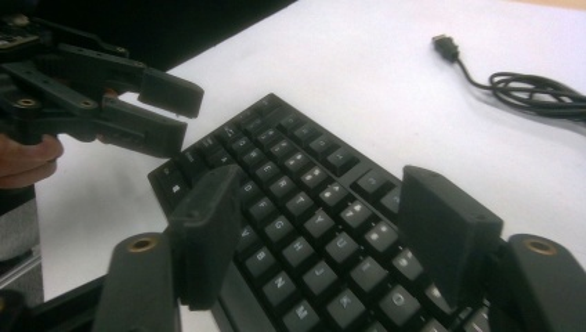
Operator: Need the closer of the spot at pixel (346, 311) and the spot at pixel (509, 269) to the camera.
Robot: spot at pixel (509, 269)
Operator: Need depth of the spot at pixel (561, 14) from the camera. Use centimetres.
Robot: 28.6
Operator: Camera distance of the spot at pixel (476, 157)? Use centimetres.
Robot: 20.0
Operator: how much further is the spot at pixel (560, 14) than the spot at pixel (96, 267) from the cam
Use centimetres.
Robot: 7.6
Operator: Find the depth of the spot at pixel (393, 25). Use centimetres.
Robot: 34.4
Operator: Determine the distance from the spot at pixel (476, 157) to the spot at pixel (393, 25). Use centimetres.
Robot: 21.2
